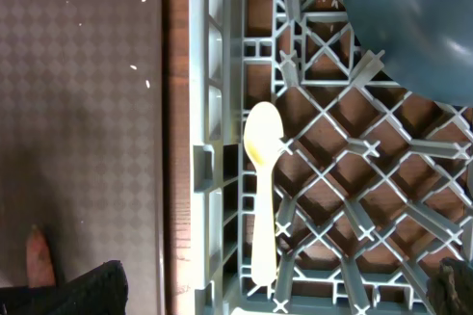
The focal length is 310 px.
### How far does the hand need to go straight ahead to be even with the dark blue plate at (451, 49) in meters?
0.117m.

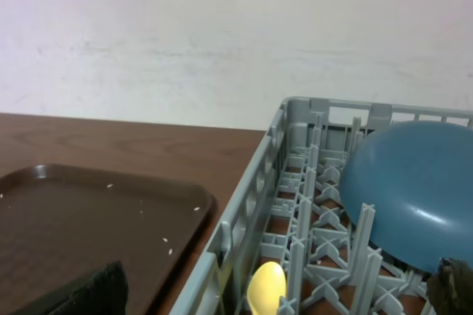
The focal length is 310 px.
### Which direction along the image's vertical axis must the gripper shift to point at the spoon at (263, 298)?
Down.

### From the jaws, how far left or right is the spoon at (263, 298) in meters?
0.009m to the left.

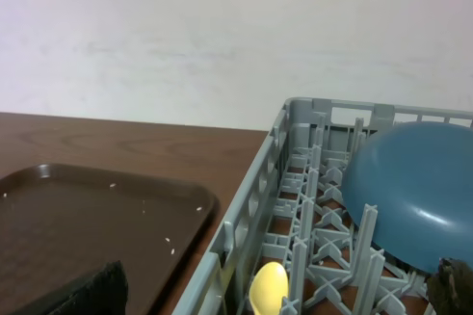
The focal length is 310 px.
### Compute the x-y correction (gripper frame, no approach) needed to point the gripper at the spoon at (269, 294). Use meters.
0.005m to the left and 0.125m down.

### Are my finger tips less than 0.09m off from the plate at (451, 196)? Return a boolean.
False

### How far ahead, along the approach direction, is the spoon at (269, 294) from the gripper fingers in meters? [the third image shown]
0.117m.

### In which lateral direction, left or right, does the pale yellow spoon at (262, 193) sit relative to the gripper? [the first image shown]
Left.

